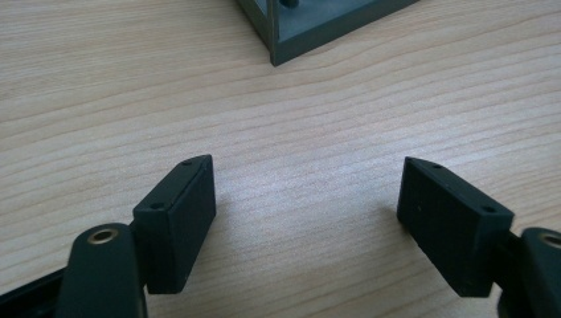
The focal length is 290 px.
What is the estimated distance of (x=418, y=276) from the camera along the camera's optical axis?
0.321 feet

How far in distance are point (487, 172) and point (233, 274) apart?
10.7cm

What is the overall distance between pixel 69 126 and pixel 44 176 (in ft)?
0.080

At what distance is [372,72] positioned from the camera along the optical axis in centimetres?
14.2

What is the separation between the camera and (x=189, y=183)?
0.073 m

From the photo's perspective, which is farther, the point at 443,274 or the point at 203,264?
the point at 203,264

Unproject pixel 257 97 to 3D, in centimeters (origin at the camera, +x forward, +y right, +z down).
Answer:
(13.3, -1.1, -2.9)

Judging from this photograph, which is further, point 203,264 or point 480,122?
point 480,122

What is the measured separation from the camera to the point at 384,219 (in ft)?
0.350

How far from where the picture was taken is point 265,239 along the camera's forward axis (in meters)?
0.103

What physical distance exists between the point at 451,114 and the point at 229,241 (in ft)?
0.365

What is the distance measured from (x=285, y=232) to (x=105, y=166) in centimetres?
7.8

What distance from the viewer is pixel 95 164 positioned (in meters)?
0.116

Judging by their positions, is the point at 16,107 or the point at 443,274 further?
the point at 16,107

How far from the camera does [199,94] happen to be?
0.439 feet

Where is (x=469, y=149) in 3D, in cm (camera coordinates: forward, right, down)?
(12.1, 8.0, -0.4)

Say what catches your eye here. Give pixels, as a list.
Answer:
- wire basket (316, 31)

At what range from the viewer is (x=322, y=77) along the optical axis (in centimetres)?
14.0
